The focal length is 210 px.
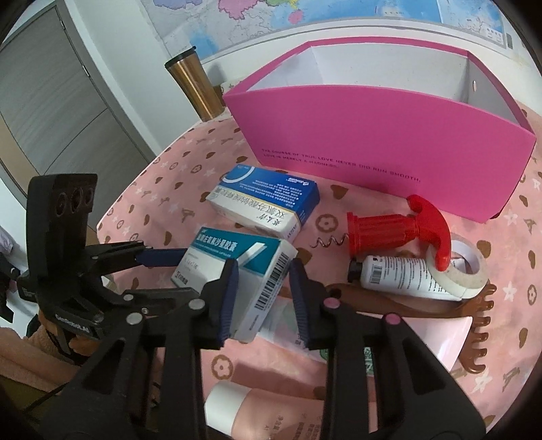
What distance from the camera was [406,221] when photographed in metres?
0.123

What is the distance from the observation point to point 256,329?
121 millimetres

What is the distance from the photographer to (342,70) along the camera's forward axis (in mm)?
293

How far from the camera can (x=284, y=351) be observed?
0.406 feet

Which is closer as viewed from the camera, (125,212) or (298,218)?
(298,218)

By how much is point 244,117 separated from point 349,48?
0.242m

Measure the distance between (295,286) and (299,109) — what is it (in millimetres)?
137

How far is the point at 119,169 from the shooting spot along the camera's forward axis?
1.126 metres

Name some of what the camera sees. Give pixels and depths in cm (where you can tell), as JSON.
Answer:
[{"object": "gold tumbler", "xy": [196, 88], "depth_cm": 41.7}, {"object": "blue-and-white medicine box", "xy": [268, 203], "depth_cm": 18.7}, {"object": "open pink box", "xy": [379, 129], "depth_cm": 12.7}, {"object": "tape roll", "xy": [463, 270]}, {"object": "white bottle", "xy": [396, 277], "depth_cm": 11.1}, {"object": "red corkscrew", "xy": [396, 226], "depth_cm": 12.5}]

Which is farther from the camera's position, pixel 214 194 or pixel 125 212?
pixel 125 212

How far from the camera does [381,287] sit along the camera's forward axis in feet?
0.379

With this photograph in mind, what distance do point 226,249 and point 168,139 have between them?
119.5cm

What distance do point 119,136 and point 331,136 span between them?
4.634 ft

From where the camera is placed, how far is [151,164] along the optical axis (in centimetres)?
41.9

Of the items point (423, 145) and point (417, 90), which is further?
point (417, 90)

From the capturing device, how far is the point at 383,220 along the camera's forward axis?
131mm

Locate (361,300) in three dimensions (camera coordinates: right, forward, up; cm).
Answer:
(6.5, 11.7, -5.8)

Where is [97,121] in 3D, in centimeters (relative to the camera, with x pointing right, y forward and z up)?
(-104.3, 90.3, 57.4)
